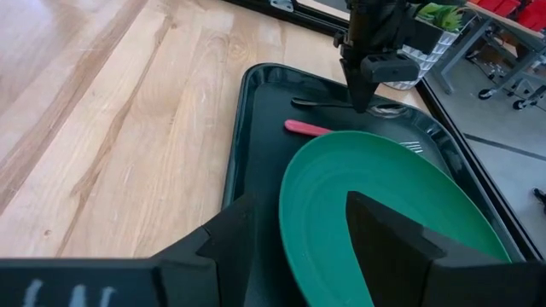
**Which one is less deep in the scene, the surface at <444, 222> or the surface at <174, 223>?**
The surface at <174, 223>.

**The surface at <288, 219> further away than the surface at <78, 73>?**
No.

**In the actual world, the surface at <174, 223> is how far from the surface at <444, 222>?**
About 29.6 centimetres.

